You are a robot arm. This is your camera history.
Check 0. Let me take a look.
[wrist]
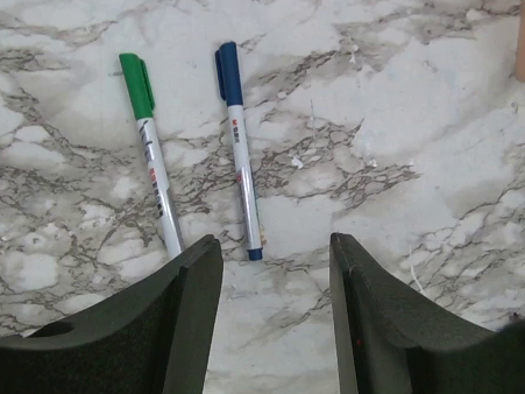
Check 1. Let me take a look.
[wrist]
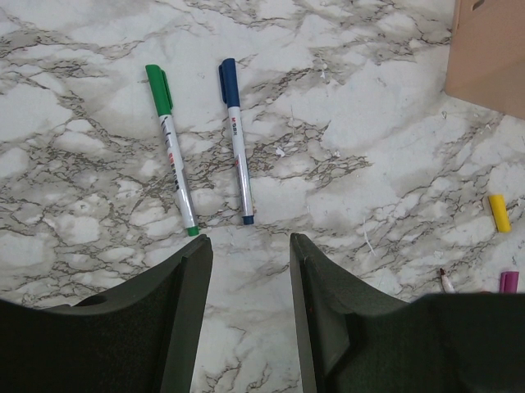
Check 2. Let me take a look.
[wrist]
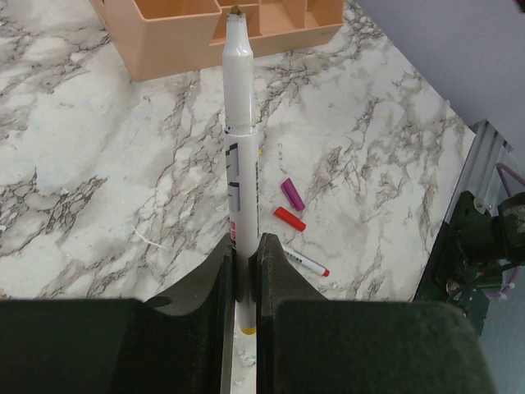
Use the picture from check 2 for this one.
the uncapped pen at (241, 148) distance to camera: 3.7 inches.
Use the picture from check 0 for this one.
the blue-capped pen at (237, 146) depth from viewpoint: 11.6 inches.
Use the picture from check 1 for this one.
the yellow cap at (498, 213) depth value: 13.2 inches.
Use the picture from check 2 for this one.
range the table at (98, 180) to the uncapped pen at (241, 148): 10.2 inches.
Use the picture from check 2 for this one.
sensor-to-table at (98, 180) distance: 12.0 inches.
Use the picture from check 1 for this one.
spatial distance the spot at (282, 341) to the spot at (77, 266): 7.1 inches.
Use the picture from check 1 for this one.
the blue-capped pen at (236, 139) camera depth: 10.6 inches.
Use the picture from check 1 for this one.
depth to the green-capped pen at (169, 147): 10.1 inches.
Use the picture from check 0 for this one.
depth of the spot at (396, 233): 12.5 inches.
